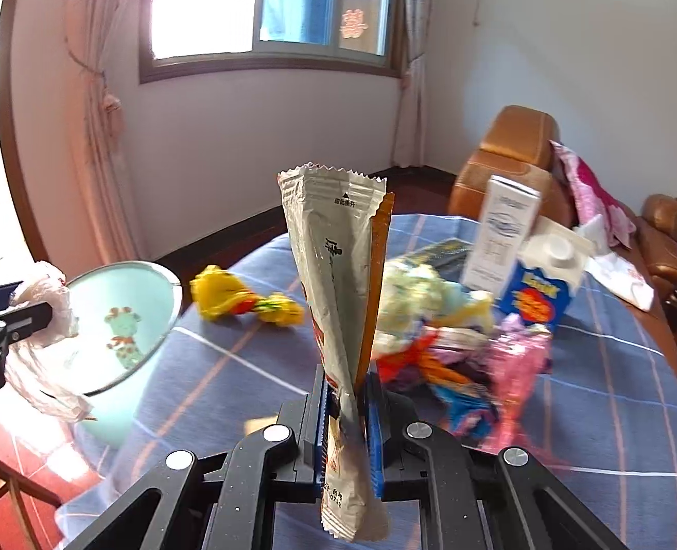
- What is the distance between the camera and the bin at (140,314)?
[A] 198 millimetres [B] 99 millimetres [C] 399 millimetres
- C
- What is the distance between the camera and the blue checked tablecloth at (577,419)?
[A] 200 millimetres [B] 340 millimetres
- A
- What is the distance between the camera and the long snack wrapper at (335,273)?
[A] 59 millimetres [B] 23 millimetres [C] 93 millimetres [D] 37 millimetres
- C
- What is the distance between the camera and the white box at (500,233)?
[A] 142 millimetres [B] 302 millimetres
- B
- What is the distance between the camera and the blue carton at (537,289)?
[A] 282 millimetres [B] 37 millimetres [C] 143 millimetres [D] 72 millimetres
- A
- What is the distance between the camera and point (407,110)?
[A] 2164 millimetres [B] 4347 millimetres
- A
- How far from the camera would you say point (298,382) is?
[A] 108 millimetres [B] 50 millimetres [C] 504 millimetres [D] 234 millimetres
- D
